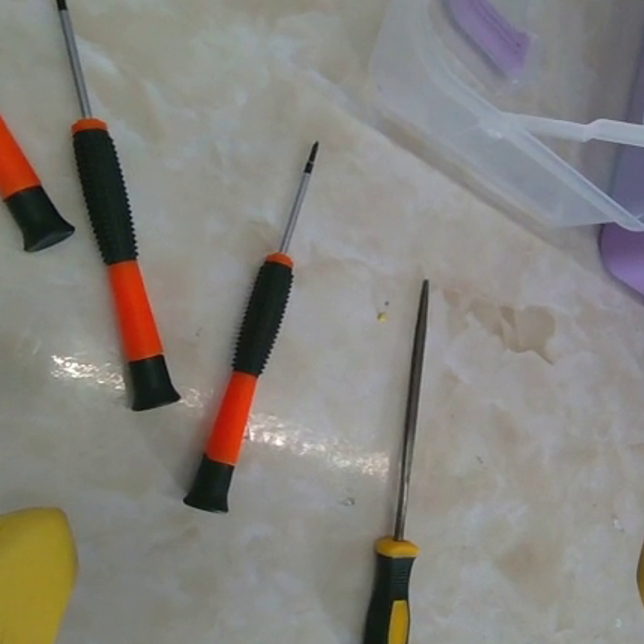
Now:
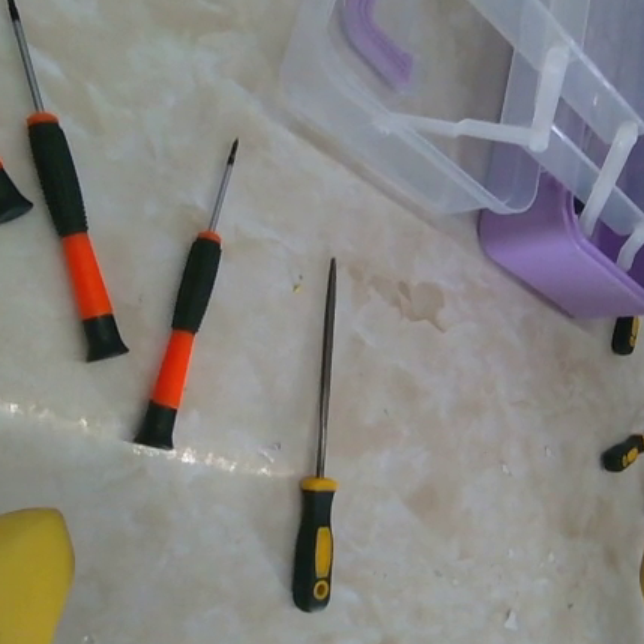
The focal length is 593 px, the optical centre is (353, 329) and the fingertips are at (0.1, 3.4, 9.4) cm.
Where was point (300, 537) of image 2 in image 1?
[372, 609]
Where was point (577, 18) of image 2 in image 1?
out of view
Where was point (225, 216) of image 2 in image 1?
[300, 233]
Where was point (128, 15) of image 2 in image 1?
out of view
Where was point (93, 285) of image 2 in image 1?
[142, 322]
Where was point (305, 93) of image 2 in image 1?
[399, 88]
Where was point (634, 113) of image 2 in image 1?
out of view
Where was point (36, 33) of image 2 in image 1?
[88, 24]
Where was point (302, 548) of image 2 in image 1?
[374, 623]
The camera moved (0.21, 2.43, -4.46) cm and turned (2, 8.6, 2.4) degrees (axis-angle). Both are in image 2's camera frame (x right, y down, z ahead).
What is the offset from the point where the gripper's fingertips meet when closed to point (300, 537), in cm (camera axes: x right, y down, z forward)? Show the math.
Match in image 1: (372, 609)
Lens distortion: small
With the camera's turn undone = (372, 609) rotated by (-2, -8.6, -2.4) degrees = (295, 637)
Parallax in y = 637 - 537 = 100 px
Pixels from centre = 637 - 329 = 308 px
Depth = (focal length · move down - pixels from centre · move ahead) / parallax = (593 · 2.43 - 308 · (-4.46)) / 100 = (1440.99 - (-1373.68)) / 100 = 2814.67 / 100 = 28.1 cm
Right of the camera = (x - centre x) · depth / focal length = (300 - 353) · 28.1 / 593 = -2.5 cm
Down from the camera = (y - centre y) · depth / focal length = (537 - 329) · 28.1 / 593 = 9.9 cm
Offset = (right, down, depth) - fingertips = (-2.5, 9.9, 28.1) - (0.1, 3.4, 9.4) = (-2.6, 6.5, 18.7) cm
Would the fingertips close on that exact spot? no
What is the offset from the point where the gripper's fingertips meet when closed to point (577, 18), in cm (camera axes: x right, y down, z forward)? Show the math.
Match in image 1: out of view, so can't triangulate
Estimated depth ≈ 23.7 cm
Right of the camera ≈ 9.1 cm
Down from the camera ≈ -12.6 cm
Offset = (right, down, depth) - fingertips = (9.1, -12.6, 23.7) - (0.1, 3.4, 9.4) = (9.0, -16.0, 14.3) cm
Would the fingertips close on that exact spot? no
